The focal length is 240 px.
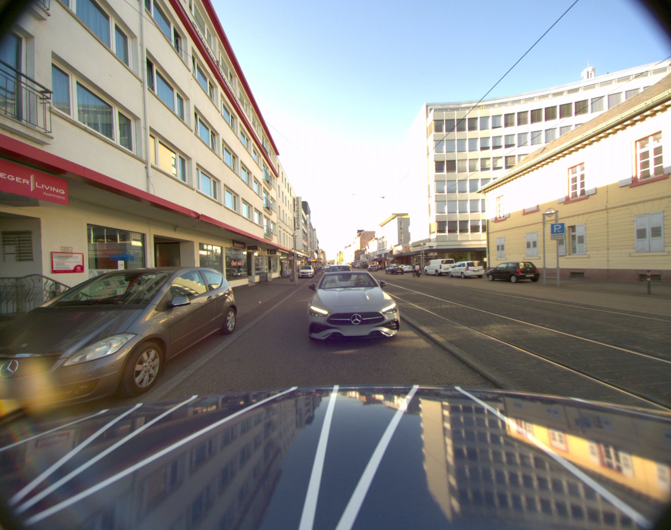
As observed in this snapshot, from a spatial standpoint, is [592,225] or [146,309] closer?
[146,309]

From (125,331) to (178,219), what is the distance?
21.4 feet

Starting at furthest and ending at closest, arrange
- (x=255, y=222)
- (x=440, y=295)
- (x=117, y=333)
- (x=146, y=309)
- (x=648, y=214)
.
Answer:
(x=255, y=222)
(x=648, y=214)
(x=440, y=295)
(x=146, y=309)
(x=117, y=333)

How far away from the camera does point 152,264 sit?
856cm

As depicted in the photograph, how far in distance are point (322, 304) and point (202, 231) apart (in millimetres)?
8824

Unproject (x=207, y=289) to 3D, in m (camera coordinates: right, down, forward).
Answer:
(-2.64, 0.44, 4.82)

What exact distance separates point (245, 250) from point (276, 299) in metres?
7.38

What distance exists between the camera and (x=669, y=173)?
11.4 metres

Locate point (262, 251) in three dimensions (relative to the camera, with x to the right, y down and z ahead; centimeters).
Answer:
(-694, -149, 2188)

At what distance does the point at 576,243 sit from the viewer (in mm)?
16065

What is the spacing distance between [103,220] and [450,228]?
44.3 metres

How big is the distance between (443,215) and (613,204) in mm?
23896

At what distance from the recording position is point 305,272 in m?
30.0

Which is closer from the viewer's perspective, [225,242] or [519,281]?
[225,242]

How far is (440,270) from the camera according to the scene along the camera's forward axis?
26802 millimetres

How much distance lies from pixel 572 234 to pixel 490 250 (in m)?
8.19

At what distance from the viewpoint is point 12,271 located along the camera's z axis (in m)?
5.20

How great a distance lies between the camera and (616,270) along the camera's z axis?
45.0ft

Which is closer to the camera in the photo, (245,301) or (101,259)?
(101,259)

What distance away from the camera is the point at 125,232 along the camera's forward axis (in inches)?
296

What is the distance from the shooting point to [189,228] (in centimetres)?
980

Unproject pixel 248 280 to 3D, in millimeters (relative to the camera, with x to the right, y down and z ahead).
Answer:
(-6923, 1026, 18405)

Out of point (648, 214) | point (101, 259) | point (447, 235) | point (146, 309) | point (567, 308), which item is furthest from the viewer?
point (447, 235)
